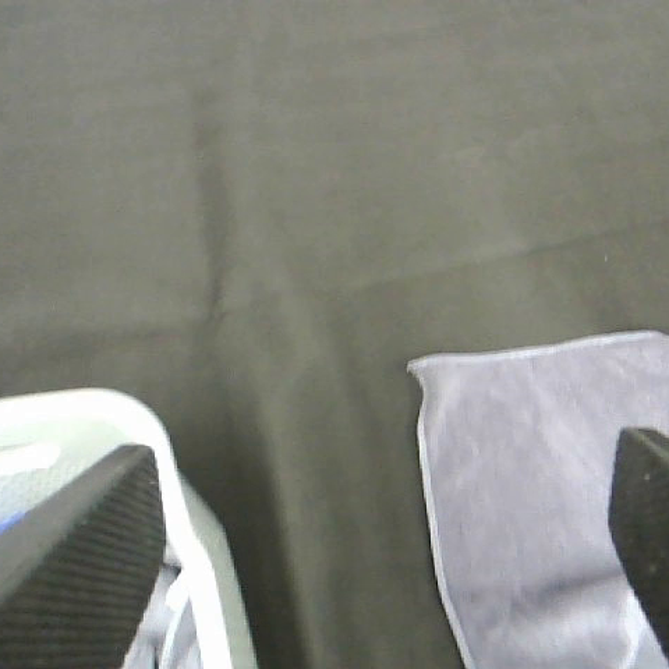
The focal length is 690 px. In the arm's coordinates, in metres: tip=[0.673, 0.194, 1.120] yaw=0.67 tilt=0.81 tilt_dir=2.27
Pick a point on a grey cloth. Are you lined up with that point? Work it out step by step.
Grey cloth: at (519, 425)
Spot straight below the gripper: (382, 599)
Gap right in the image ≈ 0.104 m
Gap up in the image ≈ 0.120 m
Image right, in the arm's axes = (cos(yaw), sin(yaw)) = (cos(0.67), sin(0.67)) = (0.784, 0.621)
Image up, in the arm's axes = (-sin(yaw), cos(yaw)) = (-0.621, 0.784)
Move = gap right * image right + gap up * image up = 0.104 * (0.784, 0.621) + 0.120 * (-0.621, 0.784) = (0.007, 0.159) m
New position = tip + move = (0.673, 0.194) + (0.007, 0.159) = (0.680, 0.353) m
Distance to move = sqrt(0.007^2 + 0.159^2) = 0.159 m
Lined up (within 0.02 m)? 0.159 >= 0.02, so no
